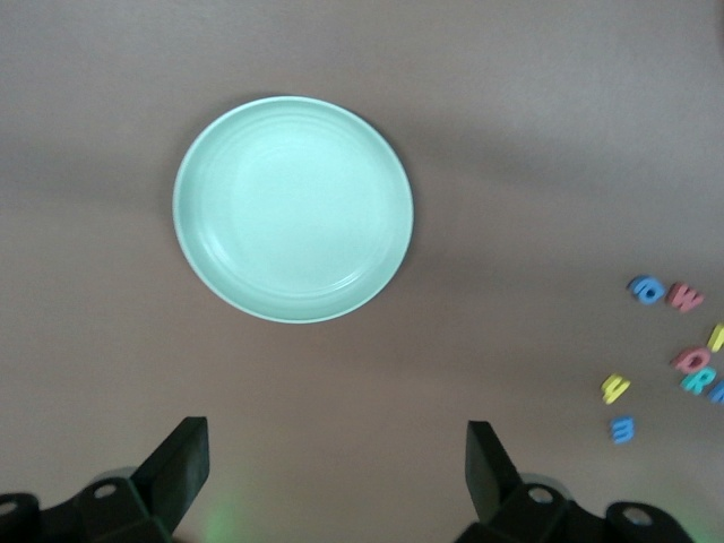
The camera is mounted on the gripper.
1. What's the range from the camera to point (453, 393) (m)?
Approximately 0.505 m
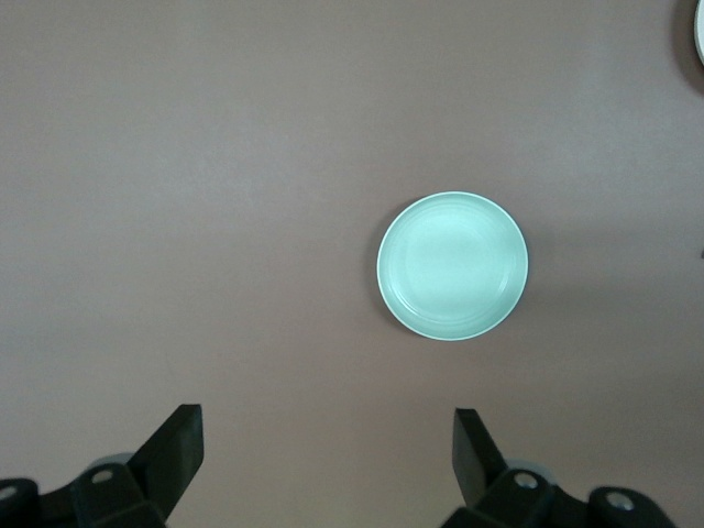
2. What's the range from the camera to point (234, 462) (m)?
Approximately 0.642 m
